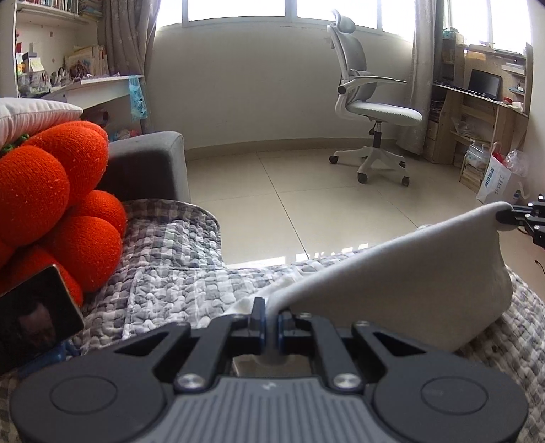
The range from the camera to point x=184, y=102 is 1729 mm.
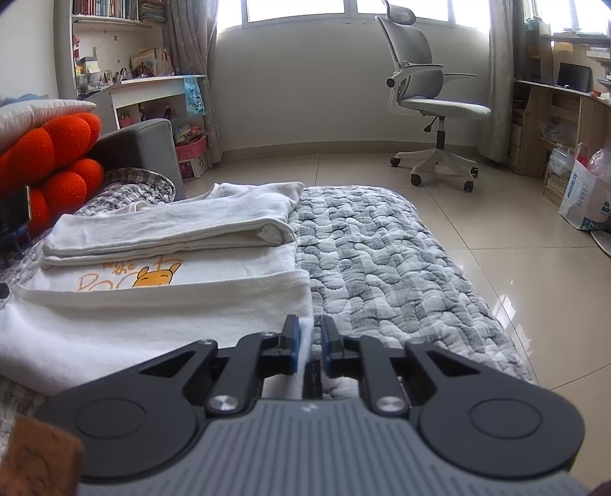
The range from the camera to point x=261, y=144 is 2046 mm.
